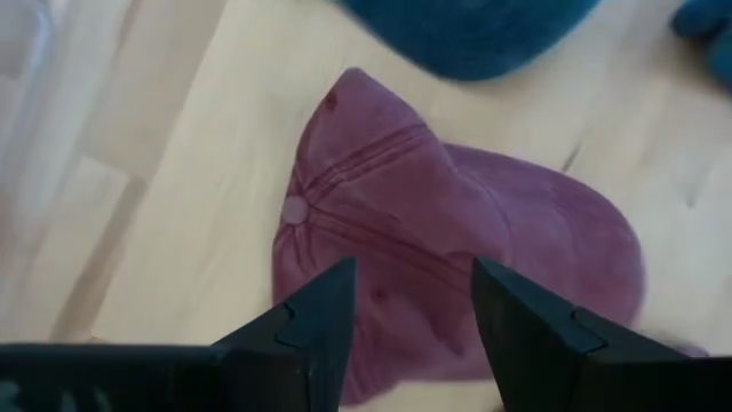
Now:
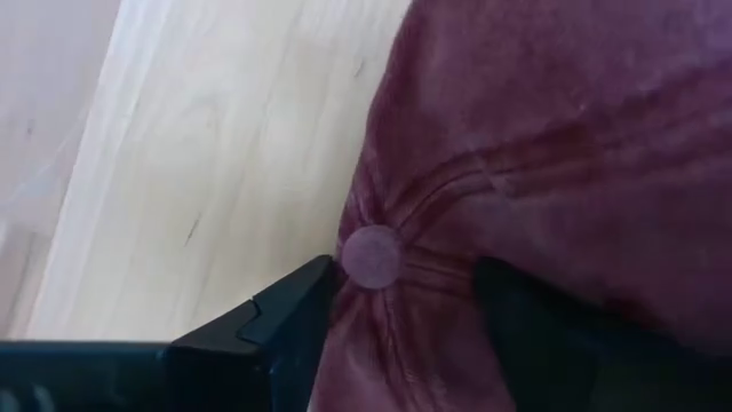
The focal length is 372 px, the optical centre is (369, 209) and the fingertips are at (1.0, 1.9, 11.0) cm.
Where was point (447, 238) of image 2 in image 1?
[331, 204]
